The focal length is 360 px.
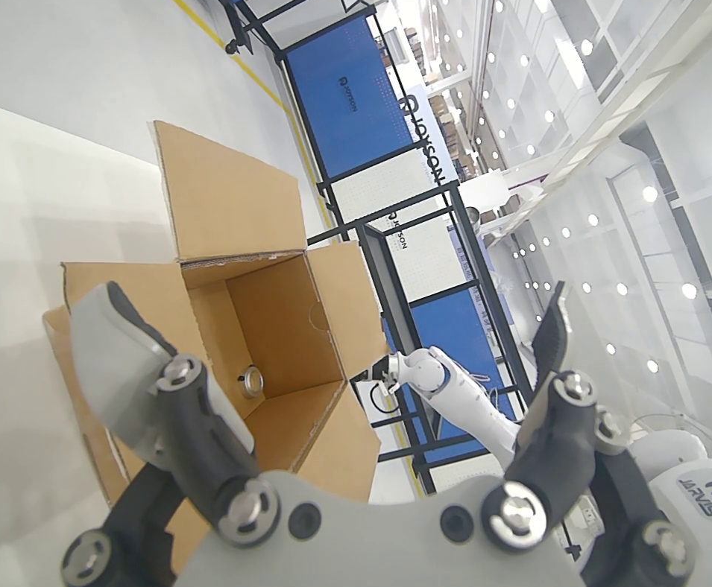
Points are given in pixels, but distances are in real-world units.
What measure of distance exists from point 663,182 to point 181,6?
540.5 cm

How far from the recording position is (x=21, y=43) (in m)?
1.035

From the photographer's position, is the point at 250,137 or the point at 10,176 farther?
the point at 250,137

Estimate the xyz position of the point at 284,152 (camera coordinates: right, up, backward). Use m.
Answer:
(-0.588, 1.156, -2.893)

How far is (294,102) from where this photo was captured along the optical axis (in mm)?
3404

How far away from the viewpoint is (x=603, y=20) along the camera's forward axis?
11.637 feet

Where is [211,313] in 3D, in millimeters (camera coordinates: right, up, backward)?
(-223, -31, -568)

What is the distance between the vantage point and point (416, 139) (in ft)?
10.587

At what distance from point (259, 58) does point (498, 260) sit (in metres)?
4.521

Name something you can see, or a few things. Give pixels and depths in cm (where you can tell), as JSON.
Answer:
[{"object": "box", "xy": [275, 319], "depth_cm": 62.1}, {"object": "ring", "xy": [252, 381]}]

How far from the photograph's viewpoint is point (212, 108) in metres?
2.026

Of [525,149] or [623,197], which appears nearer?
[623,197]

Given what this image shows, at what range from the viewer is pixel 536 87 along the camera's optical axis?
4833mm

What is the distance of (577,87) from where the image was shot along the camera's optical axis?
410.6cm

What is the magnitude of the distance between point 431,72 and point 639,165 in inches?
128.42

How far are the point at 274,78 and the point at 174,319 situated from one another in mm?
3579

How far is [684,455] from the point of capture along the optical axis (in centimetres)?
48.3
